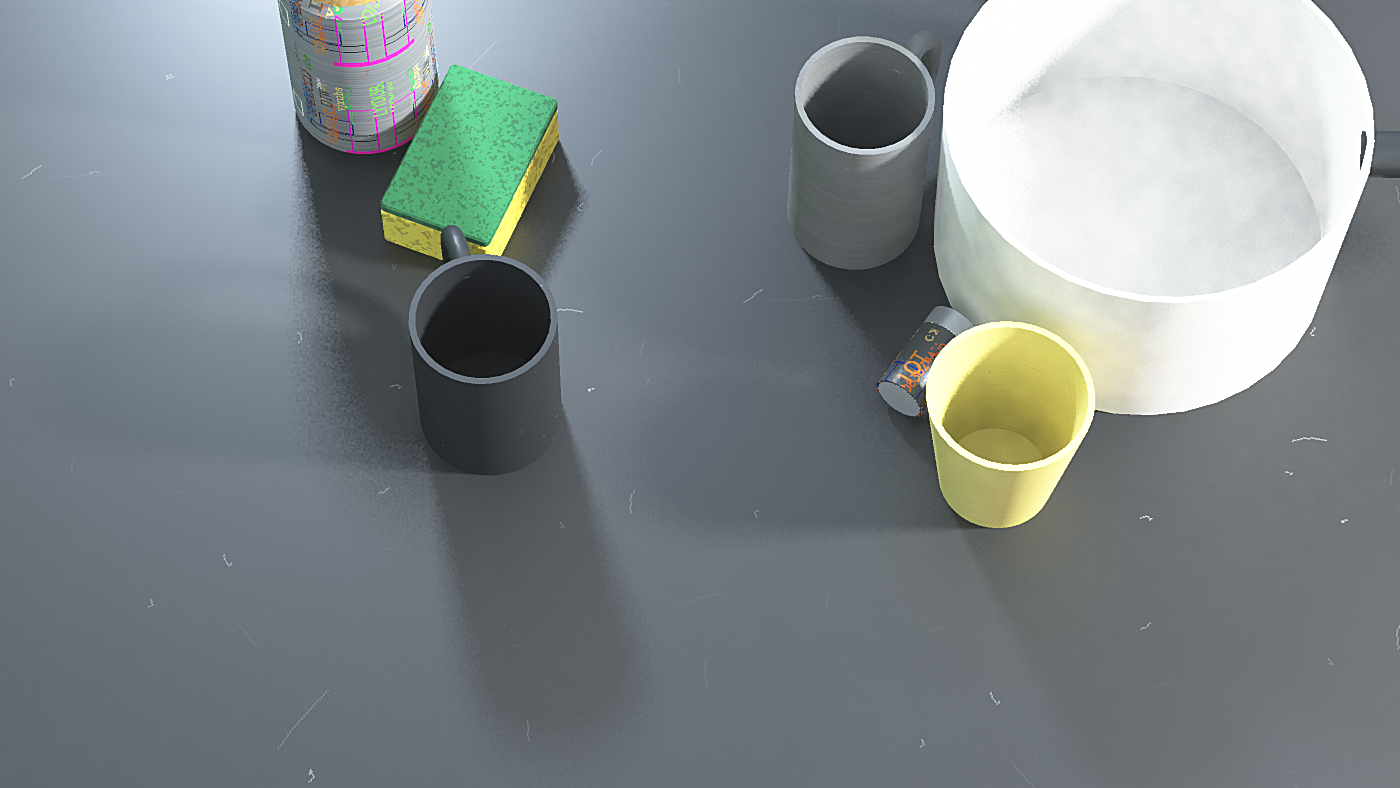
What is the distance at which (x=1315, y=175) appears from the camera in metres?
1.77

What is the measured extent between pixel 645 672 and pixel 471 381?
159mm

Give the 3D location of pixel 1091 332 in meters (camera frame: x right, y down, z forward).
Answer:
(0.181, -0.028, 1.668)

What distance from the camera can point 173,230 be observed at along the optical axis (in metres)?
1.77

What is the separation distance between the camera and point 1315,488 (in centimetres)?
171.6

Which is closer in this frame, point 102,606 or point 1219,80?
point 102,606

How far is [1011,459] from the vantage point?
171.6 cm

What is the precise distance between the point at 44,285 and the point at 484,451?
242 millimetres

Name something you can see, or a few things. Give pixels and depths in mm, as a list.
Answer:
- pot [1153,184]: 1789 mm
- mug [485,339]: 1729 mm

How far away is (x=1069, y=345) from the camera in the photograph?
165.6cm

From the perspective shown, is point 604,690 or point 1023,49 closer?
point 604,690

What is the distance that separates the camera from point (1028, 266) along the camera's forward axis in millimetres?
1647

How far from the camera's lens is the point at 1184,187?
178.9 centimetres

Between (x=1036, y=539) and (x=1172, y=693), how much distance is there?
0.10 metres

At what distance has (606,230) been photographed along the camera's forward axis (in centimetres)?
177.8

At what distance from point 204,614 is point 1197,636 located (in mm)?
462

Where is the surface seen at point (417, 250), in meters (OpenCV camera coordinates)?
(-0.138, -0.070, 1.768)
